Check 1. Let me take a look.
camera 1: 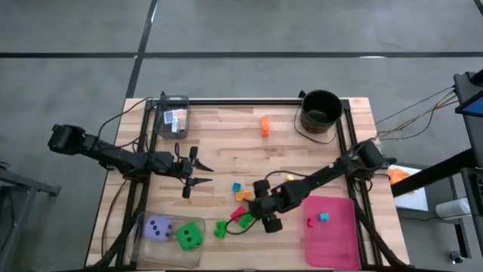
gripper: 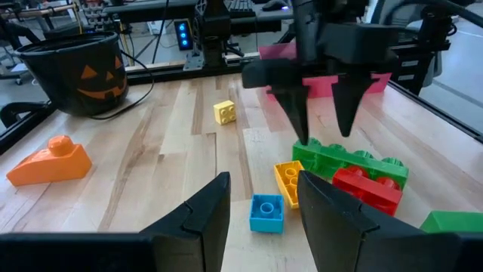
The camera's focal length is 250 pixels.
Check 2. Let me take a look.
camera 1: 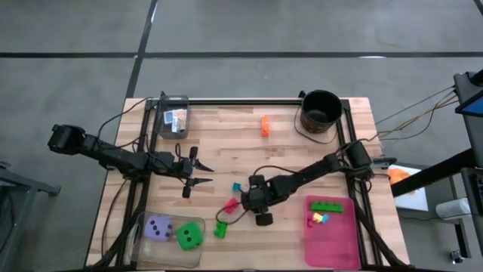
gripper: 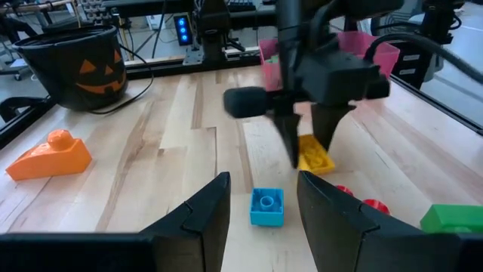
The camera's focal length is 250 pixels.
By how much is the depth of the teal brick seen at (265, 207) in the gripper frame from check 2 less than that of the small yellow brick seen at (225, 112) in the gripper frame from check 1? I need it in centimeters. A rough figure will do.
19 centimetres
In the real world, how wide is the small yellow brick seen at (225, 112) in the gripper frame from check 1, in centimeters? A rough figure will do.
4 centimetres
